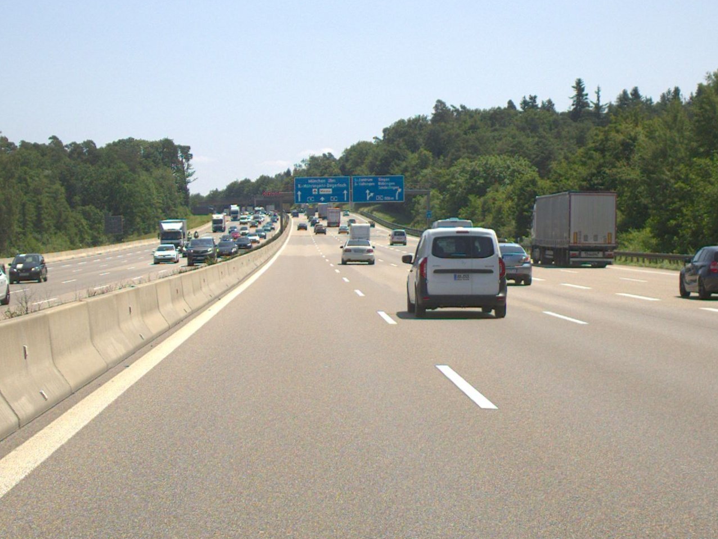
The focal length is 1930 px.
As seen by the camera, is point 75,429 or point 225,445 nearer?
point 225,445

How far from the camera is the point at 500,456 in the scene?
13708 mm

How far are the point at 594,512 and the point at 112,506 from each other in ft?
8.98

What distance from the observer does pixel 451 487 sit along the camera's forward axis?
1196cm

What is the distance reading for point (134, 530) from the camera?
33.1 ft

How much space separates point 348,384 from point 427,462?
687 cm

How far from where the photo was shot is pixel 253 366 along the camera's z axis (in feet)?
76.0

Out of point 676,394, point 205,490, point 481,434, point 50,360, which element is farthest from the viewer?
point 676,394

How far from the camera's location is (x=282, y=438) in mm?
14957

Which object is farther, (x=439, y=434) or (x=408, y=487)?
(x=439, y=434)

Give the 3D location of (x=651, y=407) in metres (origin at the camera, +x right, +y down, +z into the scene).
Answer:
(2.67, 1.25, 17.73)

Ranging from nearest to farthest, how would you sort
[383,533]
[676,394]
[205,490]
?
[383,533] < [205,490] < [676,394]

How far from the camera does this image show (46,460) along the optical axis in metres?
13.4

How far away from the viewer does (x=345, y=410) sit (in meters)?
17.3

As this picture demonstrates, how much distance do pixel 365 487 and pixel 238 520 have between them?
5.37 feet

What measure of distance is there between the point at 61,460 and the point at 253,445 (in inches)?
64.9

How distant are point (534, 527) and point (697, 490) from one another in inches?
80.1

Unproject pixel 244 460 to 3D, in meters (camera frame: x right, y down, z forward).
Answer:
(-0.79, 1.31, 13.31)

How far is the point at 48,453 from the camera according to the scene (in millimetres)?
13692

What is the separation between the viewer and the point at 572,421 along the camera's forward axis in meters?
16.5

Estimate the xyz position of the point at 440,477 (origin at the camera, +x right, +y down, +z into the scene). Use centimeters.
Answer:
(53, 134, 1257)

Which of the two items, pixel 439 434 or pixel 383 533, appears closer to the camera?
pixel 383 533

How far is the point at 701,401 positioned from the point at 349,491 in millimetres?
7551
